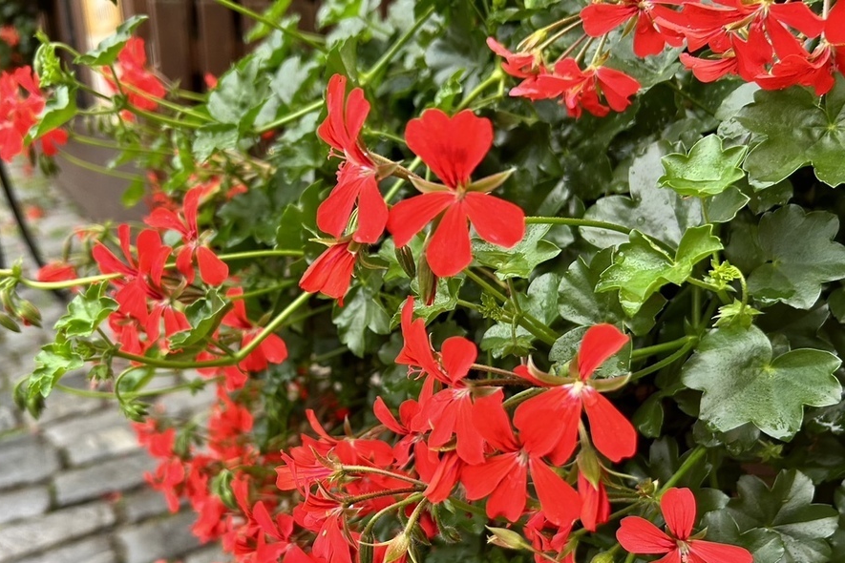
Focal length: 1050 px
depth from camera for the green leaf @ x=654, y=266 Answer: 31.5 centimeters
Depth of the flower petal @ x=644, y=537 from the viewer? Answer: 30.4 centimeters
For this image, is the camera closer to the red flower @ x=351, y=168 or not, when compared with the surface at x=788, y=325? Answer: yes
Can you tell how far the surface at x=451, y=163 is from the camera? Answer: 26.1 centimeters
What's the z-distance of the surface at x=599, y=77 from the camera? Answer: 33.7 centimeters
